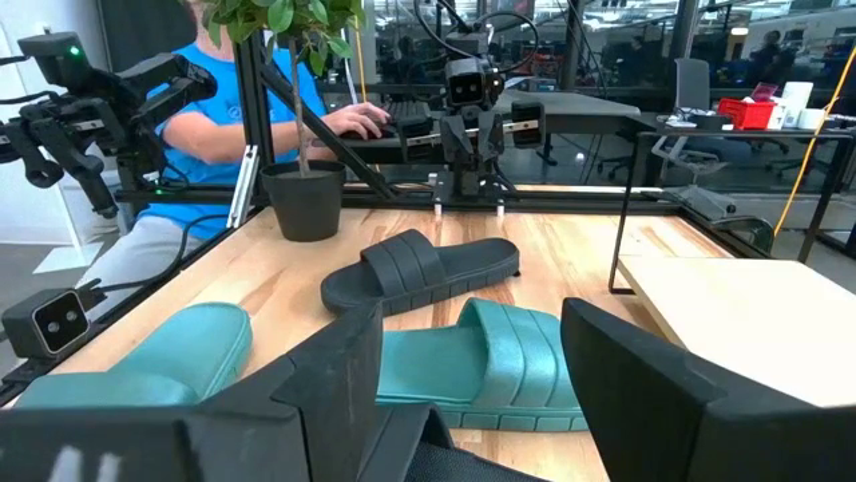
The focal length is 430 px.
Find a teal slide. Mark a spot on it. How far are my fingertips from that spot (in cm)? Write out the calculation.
Where the fingertips would meet: pixel (479, 315), depth ~ 10.9 cm
Teal slide: pixel (462, 356), depth ~ 33.6 cm
Ahead = object depth - fingertip depth = 33.6 - 10.9 = 22.7 cm
Right of the fingertips ~ 0.8 cm
Down from the fingertips ~ 7.1 cm
Total distance = sqrt(ahead**2 + right**2 + down**2) = sqrt(22.7**2 + 0.8**2 + 7.1**2) = 23.8 cm
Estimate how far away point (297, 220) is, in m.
0.58
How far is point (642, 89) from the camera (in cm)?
349.2
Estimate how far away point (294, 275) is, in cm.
53.2
